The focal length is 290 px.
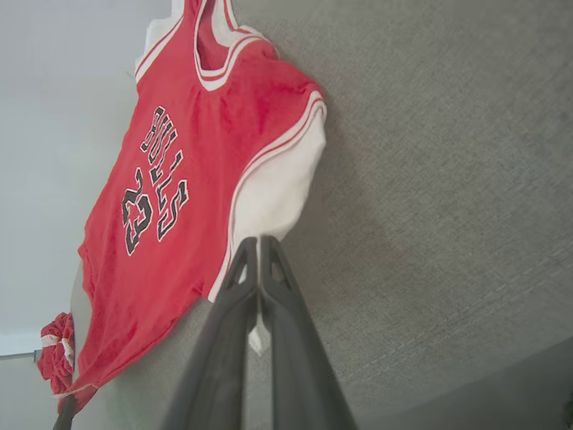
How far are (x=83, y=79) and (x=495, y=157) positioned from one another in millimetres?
689

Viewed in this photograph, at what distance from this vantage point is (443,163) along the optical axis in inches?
5.94

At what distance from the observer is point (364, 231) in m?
0.170

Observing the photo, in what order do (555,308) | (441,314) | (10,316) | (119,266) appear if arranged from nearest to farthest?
(555,308), (441,314), (119,266), (10,316)

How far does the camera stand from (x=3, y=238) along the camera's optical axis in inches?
27.51

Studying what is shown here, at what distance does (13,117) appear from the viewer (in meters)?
0.549

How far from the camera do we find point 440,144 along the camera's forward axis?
0.153 metres

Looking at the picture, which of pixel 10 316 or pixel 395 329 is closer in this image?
pixel 395 329

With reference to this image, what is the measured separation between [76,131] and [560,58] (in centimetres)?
75.6

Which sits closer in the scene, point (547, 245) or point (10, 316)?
point (547, 245)

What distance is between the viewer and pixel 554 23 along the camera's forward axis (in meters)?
0.133

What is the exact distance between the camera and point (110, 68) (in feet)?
1.856

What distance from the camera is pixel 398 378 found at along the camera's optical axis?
15.0 cm

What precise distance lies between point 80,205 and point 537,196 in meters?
0.875

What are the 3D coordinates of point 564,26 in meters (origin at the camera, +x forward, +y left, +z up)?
(0.130, -0.121, 0.082)

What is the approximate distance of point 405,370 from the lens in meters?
0.148

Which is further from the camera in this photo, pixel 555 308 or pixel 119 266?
pixel 119 266

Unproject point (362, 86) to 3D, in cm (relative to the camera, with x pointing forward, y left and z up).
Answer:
(18.7, -4.6, 7.9)

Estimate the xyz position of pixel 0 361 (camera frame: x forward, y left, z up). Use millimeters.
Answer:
(991, 1115, -564)

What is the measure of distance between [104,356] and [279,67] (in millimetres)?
392

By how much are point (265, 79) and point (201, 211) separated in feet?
0.400

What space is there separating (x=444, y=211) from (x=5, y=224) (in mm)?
947

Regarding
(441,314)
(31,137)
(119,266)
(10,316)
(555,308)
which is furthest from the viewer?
(10,316)
